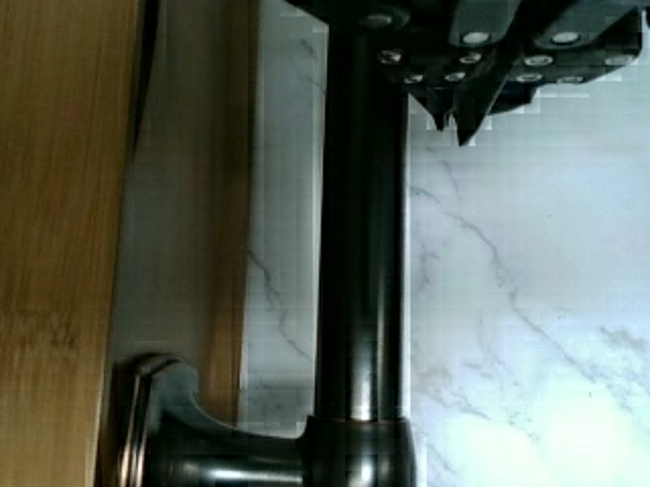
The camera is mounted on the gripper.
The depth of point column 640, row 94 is 23.4 centimeters.
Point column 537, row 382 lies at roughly 22.0 centimeters from the camera.
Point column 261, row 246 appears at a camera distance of 23.0 centimeters.
